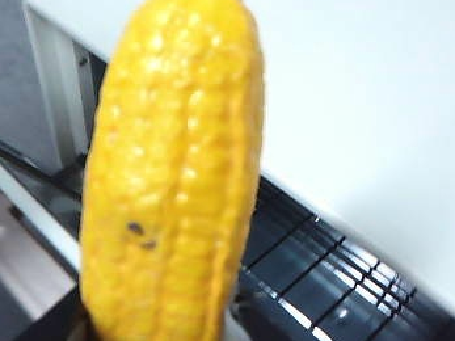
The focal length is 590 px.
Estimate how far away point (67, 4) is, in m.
0.321
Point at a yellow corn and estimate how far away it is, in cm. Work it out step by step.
Location: (172, 176)
Edges: (81, 230), (244, 245)
Apparent size = sqrt((244 - 81)^2 + (245 - 230)^2) = 164 px
Actual size: about 3.1 cm
Depth = focal length * actual size / apparent size = 590 * 3.1 / 164 = 11.2 cm
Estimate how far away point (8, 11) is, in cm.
66.8
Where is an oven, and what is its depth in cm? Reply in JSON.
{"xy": [382, 71], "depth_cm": 27.6}
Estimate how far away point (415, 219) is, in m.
0.220
